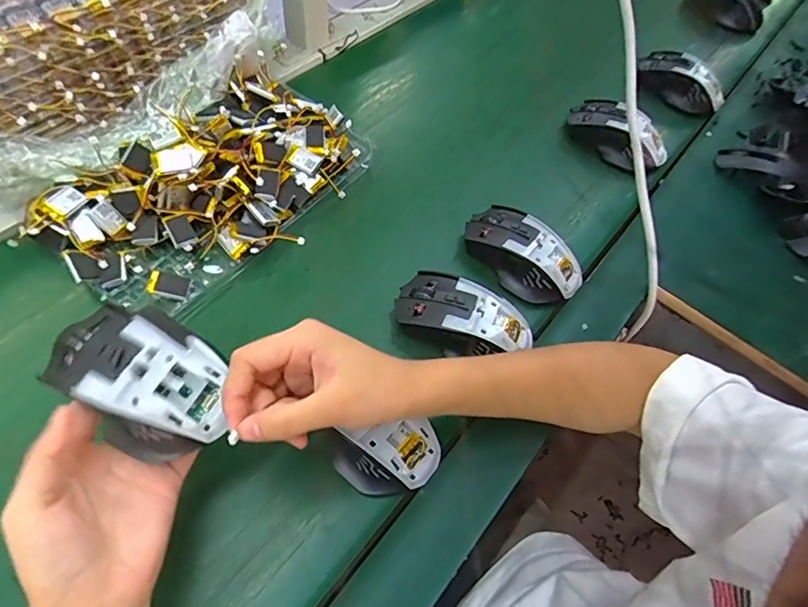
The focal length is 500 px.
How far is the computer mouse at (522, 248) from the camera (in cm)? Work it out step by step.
Opposite edges: (481, 212), (568, 299)
Actual size ≈ 11.2 cm
Size in pixels = √((568 − 481)² + (299 − 212)²) = 123 px
Depth = focal length × actual size / size in pixels = 500 × 11.2 / 123 = 45.5 cm
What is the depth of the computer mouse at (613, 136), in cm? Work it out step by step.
Opposite edges: (569, 110), (667, 159)
Actual size ≈ 11.8 cm
Size in pixels = √((667 − 569)² + (159 − 110)²) = 110 px
Depth = focal length × actual size / size in pixels = 500 × 11.8 / 110 = 53.6 cm
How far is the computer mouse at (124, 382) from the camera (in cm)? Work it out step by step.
Opposite edges: (78, 321), (211, 442)
Actual size ≈ 10.3 cm
Size in pixels = √((211 − 78)² + (442 − 321)²) = 180 px
Depth = focal length × actual size / size in pixels = 500 × 10.3 / 180 = 28.6 cm
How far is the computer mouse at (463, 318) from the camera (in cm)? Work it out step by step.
Opposite edges: (402, 286), (527, 348)
Actual size ≈ 11.5 cm
Size in pixels = √((527 − 402)² + (348 − 286)²) = 140 px
Depth = focal length × actual size / size in pixels = 500 × 11.5 / 140 = 41.1 cm
